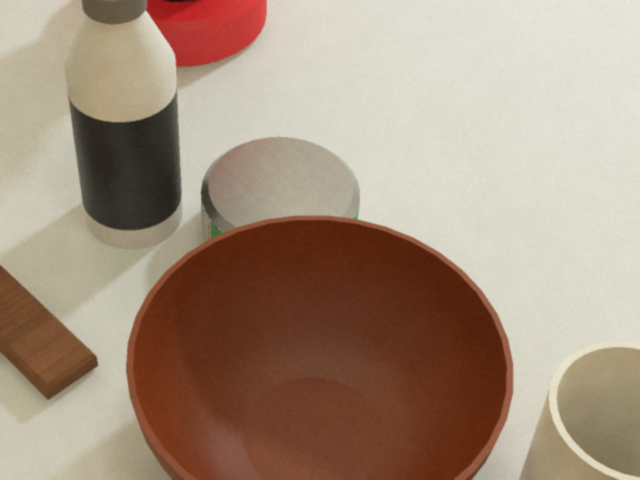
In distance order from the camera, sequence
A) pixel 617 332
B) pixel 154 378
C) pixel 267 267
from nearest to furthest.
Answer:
pixel 154 378, pixel 267 267, pixel 617 332

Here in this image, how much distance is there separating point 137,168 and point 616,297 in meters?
0.262

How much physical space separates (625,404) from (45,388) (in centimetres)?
26.7

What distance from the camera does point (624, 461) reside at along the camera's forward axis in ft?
1.769

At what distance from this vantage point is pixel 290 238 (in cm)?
56.7

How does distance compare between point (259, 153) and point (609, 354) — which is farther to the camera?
point (259, 153)

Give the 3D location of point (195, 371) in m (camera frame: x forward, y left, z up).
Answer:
(0.554, 0.059, -0.062)

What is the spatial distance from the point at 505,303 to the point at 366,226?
0.104 m

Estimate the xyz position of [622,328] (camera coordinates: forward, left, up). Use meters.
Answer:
(0.613, -0.158, -0.046)

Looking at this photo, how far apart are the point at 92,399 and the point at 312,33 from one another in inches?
12.34

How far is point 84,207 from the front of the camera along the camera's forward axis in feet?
2.063

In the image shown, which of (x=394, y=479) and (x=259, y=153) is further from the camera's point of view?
(x=259, y=153)

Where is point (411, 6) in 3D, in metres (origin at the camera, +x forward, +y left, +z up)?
(0.796, -0.062, 0.159)

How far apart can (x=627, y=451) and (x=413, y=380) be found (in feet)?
0.342

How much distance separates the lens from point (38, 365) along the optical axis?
1.844ft

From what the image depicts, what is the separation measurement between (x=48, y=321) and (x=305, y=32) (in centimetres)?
28.8

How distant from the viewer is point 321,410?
56.3 cm

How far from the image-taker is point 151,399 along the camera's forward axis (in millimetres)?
519

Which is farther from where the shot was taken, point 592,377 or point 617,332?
point 617,332

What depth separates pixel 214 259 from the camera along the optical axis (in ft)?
1.819

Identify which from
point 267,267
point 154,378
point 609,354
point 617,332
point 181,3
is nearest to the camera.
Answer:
point 609,354

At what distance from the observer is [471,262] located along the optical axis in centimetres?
63.9

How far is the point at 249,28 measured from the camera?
74.2 cm
